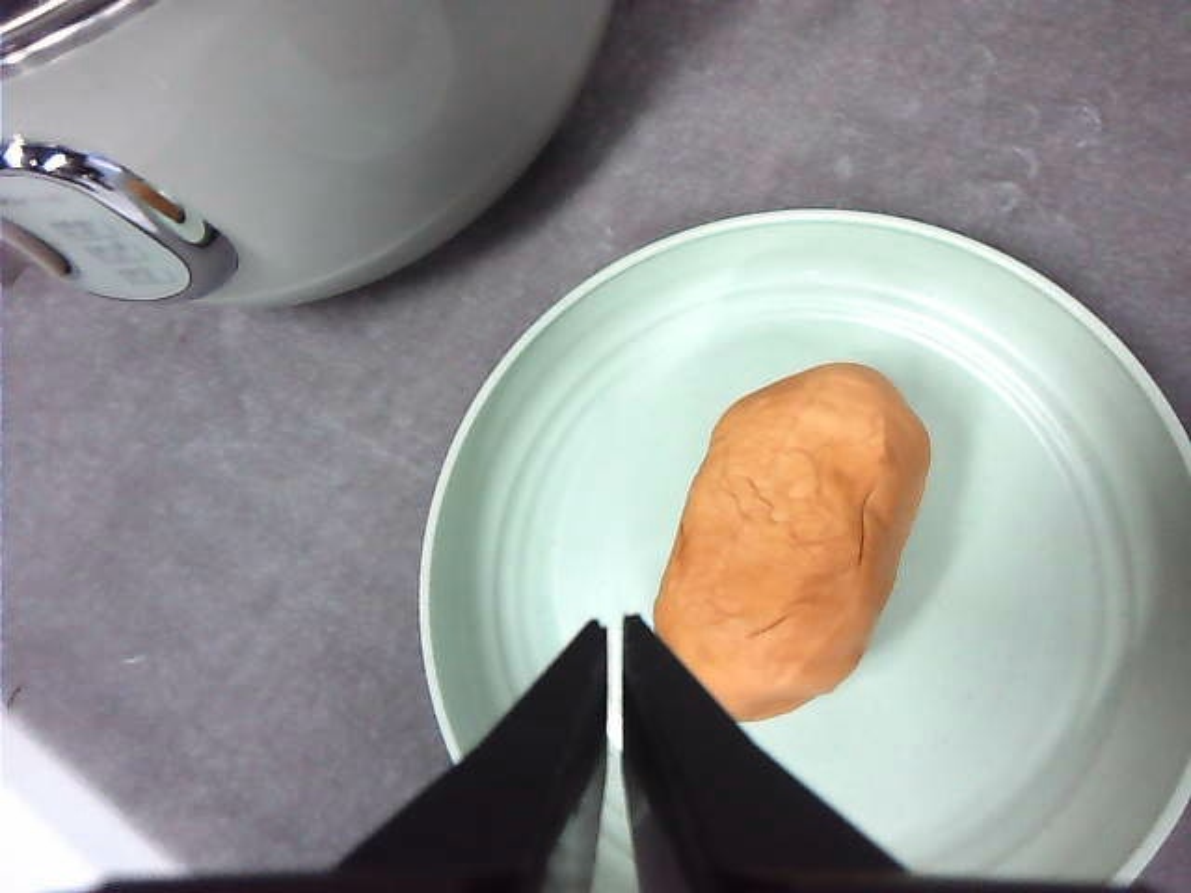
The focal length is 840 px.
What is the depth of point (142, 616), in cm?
29.6
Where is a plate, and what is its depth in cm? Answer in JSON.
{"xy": [1007, 733], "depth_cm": 21.1}
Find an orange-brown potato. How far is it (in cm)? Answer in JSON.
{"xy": [808, 484], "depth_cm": 18.7}
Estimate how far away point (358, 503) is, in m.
0.284
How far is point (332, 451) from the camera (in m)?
0.293
